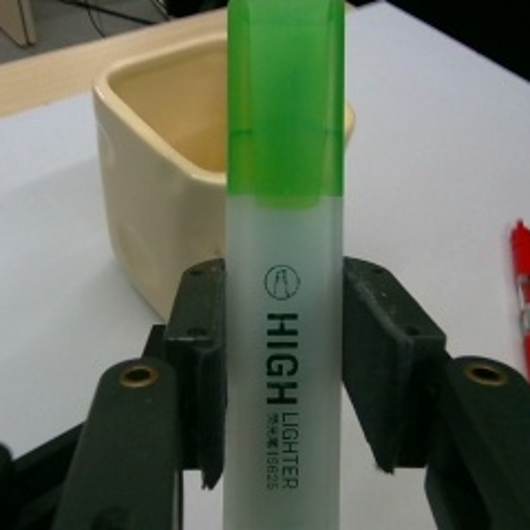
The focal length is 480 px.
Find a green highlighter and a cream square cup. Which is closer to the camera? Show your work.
Green highlighter: at (285, 32), depth ≈ 8.3 cm
Cream square cup: at (160, 91), depth ≈ 20.8 cm
Depths: 8.3 < 20.8
Closer: green highlighter
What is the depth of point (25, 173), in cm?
30.5
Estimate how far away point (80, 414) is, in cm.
21.7
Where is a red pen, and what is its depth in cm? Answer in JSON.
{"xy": [524, 244], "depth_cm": 30.8}
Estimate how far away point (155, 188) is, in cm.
17.5
